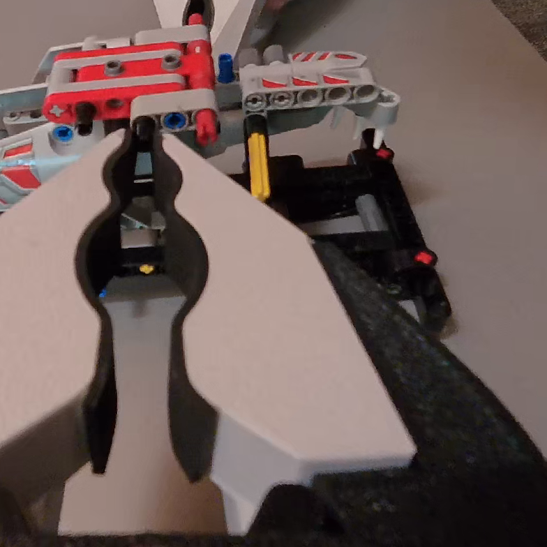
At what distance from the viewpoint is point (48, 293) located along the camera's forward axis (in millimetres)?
82

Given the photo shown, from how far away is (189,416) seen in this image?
78 millimetres

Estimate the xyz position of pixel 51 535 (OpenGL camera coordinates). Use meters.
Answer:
(-0.022, -0.024, -0.053)

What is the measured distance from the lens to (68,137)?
0.142 meters

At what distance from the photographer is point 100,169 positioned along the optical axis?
0.108 m

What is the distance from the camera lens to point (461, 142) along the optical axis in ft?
0.819

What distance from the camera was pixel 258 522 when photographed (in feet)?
0.209

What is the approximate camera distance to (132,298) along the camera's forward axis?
212 millimetres

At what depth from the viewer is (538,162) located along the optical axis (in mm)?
240

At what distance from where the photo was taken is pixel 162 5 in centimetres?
26.2
